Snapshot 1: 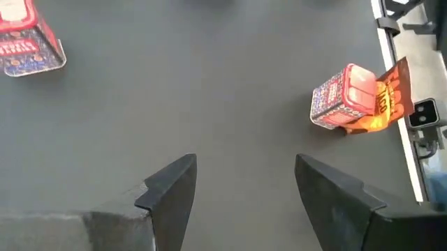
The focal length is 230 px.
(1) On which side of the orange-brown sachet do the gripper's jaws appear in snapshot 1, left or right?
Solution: left
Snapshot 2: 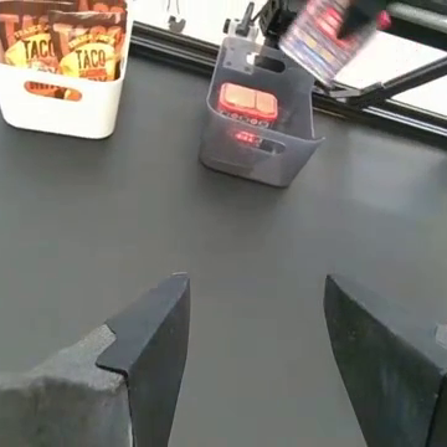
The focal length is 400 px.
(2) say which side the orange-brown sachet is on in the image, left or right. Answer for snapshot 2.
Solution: left
